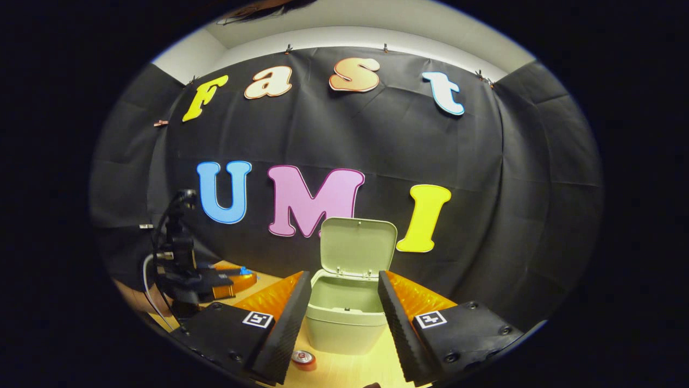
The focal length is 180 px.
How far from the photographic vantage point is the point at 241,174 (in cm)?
58.9

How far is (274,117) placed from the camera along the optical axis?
0.564 m

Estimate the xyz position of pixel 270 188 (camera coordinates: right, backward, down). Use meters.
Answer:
(-0.272, -0.599, -0.023)

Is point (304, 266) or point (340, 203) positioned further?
point (304, 266)

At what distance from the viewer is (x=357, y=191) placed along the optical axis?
57.8 centimetres

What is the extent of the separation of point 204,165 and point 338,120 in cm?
61.7

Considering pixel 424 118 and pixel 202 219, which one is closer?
pixel 424 118

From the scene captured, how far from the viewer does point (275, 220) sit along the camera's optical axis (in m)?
0.618

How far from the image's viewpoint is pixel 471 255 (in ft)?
1.915

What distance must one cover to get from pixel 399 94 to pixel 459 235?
0.672 metres

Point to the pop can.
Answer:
(303, 359)

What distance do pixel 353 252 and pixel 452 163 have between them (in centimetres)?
49.4

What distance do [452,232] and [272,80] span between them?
1046 millimetres

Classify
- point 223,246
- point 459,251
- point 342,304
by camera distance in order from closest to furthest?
point 342,304
point 459,251
point 223,246

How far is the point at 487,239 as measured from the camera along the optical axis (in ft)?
1.791

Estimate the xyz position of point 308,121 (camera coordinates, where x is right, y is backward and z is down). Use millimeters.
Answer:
(-128, -562, -292)

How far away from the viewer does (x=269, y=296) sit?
0.091 m

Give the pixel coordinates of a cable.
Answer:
(144, 271)

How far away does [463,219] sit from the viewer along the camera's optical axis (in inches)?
22.23
